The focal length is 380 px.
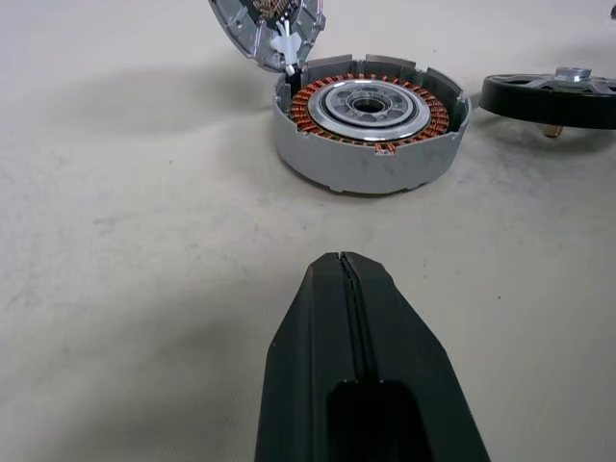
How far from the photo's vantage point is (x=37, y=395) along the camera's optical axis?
105mm

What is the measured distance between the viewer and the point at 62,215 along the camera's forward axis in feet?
0.51

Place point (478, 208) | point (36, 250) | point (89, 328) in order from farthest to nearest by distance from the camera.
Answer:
point (478, 208) > point (36, 250) > point (89, 328)

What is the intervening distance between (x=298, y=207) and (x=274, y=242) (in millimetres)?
22

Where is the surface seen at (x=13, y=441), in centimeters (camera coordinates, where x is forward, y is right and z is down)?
(9.8, -7.7, 5.5)

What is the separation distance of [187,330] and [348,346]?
7.3cm

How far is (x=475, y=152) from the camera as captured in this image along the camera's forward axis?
0.634 ft

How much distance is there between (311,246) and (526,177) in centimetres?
11.3

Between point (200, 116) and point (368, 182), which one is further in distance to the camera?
point (200, 116)

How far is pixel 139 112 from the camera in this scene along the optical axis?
0.21 m

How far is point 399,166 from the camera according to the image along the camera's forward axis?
153 mm

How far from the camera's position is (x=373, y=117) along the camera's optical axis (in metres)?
0.17

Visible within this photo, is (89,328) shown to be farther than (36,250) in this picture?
No

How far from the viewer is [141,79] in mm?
242

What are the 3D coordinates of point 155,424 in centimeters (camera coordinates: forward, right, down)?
(10.1, -4.1, 5.2)

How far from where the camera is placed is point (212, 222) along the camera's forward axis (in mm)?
154

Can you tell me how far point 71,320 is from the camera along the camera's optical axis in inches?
4.80

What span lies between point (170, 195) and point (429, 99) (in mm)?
132

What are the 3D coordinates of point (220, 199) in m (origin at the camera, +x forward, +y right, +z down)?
(0.164, -0.038, -0.014)

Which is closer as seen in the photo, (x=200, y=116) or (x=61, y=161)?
(x=61, y=161)

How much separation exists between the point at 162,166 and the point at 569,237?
18.1cm

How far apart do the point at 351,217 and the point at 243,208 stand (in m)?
0.05

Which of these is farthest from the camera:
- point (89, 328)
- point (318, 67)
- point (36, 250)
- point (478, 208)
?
point (318, 67)
